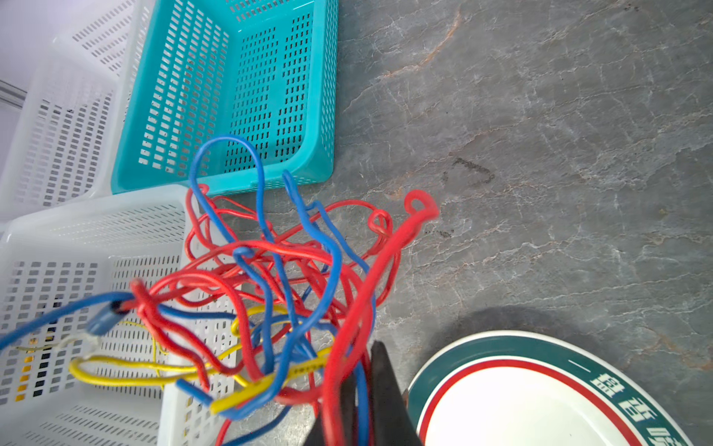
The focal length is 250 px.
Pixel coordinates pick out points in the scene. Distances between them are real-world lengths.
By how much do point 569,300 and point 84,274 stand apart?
61.8cm

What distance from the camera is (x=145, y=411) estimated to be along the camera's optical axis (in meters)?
0.305

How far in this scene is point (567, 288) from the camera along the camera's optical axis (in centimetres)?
21.0

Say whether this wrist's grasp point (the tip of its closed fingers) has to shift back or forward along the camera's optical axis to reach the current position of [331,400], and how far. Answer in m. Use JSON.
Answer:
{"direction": "back", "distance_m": 0.035}

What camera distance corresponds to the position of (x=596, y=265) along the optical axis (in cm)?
20.7

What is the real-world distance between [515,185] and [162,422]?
1.136 feet

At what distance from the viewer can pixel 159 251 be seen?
0.364m

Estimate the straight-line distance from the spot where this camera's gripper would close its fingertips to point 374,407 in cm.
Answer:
3.3

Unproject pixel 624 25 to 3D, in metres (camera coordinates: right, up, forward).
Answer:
(0.255, 0.171, 0.241)

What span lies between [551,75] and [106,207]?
48.2cm

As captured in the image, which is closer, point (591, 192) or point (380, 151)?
point (591, 192)

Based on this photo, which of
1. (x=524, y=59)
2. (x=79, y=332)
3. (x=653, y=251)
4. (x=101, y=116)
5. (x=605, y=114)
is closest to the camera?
(x=653, y=251)

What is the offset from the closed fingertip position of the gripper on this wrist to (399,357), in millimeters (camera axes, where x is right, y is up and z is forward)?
(38, -79, 147)

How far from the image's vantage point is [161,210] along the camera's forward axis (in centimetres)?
26.3

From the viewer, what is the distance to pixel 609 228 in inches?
8.26

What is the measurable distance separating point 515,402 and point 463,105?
264 mm

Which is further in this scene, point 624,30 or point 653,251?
point 624,30

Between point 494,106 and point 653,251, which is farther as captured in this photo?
point 494,106

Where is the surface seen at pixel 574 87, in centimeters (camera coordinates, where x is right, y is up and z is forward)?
(20.8, 11.5, 24.3)

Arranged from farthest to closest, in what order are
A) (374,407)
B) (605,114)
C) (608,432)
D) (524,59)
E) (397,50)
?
(397,50) → (524,59) → (605,114) → (608,432) → (374,407)

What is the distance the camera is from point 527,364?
0.198 meters

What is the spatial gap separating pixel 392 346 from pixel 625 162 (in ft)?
0.846

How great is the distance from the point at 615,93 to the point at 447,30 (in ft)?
0.597

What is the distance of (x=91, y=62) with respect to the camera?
1.588 ft

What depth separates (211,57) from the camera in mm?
392

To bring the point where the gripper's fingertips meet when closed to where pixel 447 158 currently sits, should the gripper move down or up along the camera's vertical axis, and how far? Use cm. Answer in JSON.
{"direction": "up", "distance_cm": 10.6}

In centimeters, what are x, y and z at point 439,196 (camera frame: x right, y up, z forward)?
(8.3, 1.7, 26.2)
